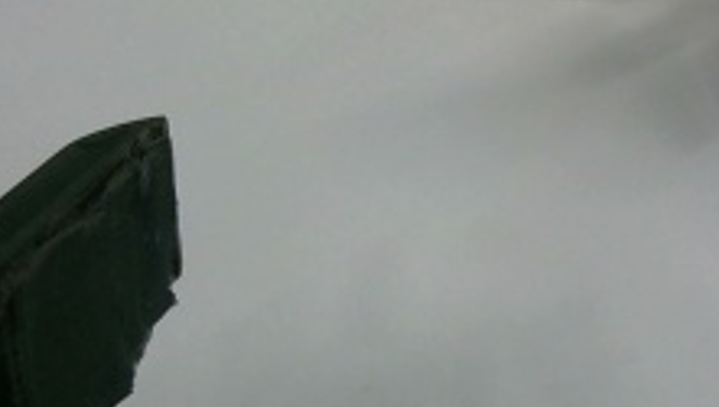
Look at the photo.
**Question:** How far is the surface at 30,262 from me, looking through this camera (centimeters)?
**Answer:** Approximately 6.5 cm.

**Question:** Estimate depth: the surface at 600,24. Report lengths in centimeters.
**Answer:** Approximately 33.5 cm.

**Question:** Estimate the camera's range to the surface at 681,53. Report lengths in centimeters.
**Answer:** Approximately 32.0 cm.

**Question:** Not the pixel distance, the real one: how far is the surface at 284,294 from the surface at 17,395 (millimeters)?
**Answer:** Approximately 169 mm.

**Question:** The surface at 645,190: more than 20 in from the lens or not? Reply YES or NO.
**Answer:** NO.

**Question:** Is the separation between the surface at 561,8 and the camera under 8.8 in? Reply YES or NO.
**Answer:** NO.

